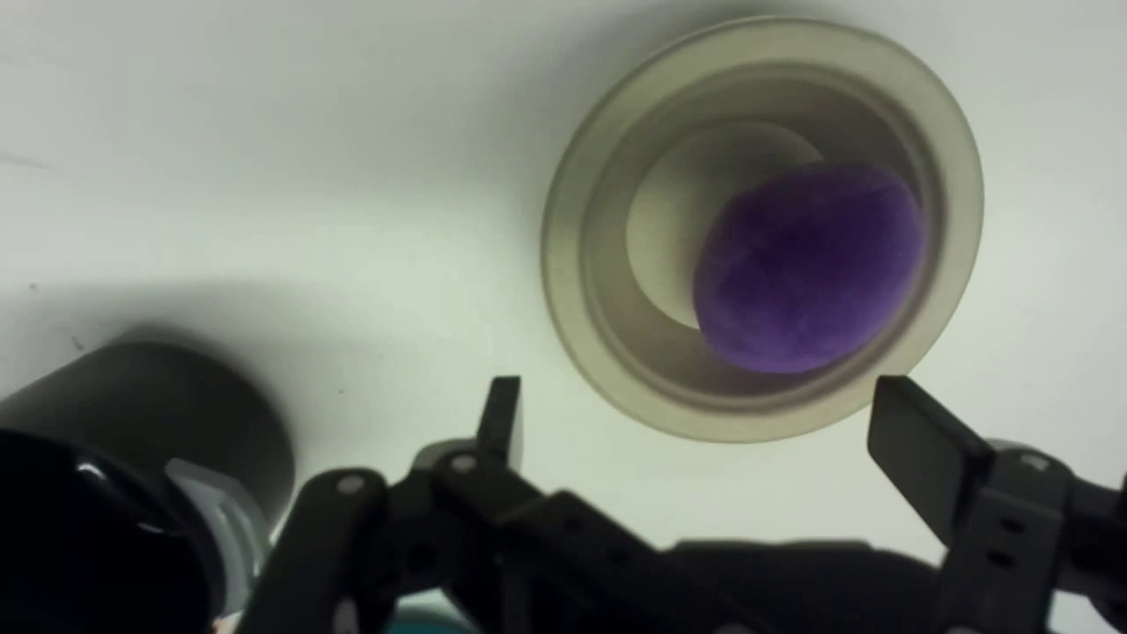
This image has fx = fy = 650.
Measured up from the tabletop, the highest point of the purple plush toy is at 80 mm.
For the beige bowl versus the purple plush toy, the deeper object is the beige bowl.
